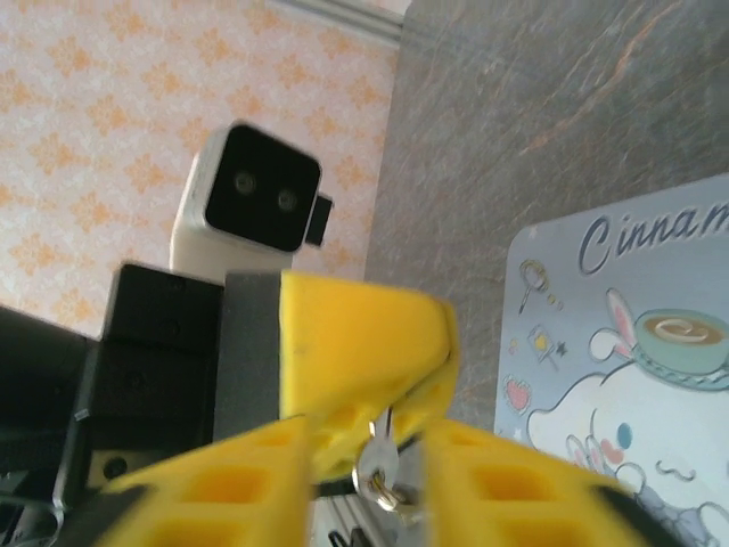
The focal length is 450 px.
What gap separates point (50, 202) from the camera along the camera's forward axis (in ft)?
2.049

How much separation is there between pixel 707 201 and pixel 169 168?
0.687m

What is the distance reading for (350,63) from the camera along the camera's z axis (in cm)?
75.7

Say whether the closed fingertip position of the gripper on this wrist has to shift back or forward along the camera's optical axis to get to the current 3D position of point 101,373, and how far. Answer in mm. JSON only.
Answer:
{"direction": "forward", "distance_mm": 27}

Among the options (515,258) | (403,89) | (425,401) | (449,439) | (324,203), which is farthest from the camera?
(403,89)

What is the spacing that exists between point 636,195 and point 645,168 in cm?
1.5

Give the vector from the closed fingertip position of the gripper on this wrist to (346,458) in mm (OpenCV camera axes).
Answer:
(-6, 14, 22)

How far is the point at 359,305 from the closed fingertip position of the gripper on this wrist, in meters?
0.028

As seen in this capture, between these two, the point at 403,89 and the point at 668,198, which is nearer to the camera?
the point at 668,198

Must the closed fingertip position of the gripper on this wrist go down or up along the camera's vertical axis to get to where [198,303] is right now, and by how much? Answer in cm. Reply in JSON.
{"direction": "up", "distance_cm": 2.4}

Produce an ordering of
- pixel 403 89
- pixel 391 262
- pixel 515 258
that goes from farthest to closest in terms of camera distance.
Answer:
pixel 403 89 → pixel 391 262 → pixel 515 258

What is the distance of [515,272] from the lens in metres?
0.216

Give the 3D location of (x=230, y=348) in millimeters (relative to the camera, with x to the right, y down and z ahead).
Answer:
(-37, 21, 118)

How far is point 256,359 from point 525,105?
33.3 centimetres

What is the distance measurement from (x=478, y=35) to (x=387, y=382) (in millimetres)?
459

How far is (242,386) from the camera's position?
108mm

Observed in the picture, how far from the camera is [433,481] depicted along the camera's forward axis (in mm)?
81

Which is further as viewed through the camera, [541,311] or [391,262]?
[391,262]

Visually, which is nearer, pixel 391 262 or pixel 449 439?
pixel 449 439

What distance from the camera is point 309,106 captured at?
0.737m

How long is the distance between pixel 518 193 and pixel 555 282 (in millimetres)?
177

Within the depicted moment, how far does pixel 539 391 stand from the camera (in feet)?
0.620

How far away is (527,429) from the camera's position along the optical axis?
19.1 cm

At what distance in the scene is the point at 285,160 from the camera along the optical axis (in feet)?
0.558

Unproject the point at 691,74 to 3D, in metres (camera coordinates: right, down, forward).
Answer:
(0.165, -0.100, 0.226)

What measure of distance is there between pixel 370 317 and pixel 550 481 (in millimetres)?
47

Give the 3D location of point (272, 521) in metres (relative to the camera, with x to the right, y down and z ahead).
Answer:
(-0.013, 0.033, 0.058)
